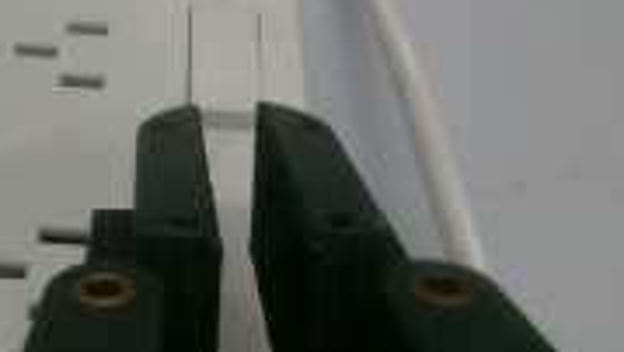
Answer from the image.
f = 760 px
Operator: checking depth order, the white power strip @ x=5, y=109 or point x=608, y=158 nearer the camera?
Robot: The white power strip @ x=5, y=109 sits closer.
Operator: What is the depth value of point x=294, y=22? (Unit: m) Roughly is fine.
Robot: 0.15 m or so.
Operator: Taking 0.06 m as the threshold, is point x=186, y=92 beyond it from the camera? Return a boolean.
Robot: true
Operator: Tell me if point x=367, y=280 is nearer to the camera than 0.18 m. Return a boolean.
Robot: true
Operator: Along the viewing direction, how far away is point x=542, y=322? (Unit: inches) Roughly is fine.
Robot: 6 in from the camera.
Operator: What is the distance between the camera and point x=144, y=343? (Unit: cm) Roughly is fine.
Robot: It's roughly 6 cm from the lens.
